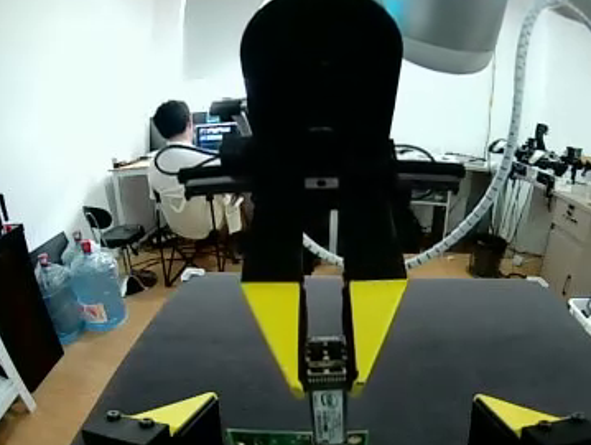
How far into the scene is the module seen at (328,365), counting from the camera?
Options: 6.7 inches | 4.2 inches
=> 4.2 inches
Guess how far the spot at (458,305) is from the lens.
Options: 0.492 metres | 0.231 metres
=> 0.492 metres
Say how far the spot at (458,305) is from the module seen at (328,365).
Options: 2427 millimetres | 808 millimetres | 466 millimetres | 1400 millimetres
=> 466 millimetres
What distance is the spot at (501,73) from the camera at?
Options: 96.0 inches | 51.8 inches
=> 96.0 inches
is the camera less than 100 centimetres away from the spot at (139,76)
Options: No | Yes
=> No
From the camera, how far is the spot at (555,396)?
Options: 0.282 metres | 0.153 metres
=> 0.282 metres
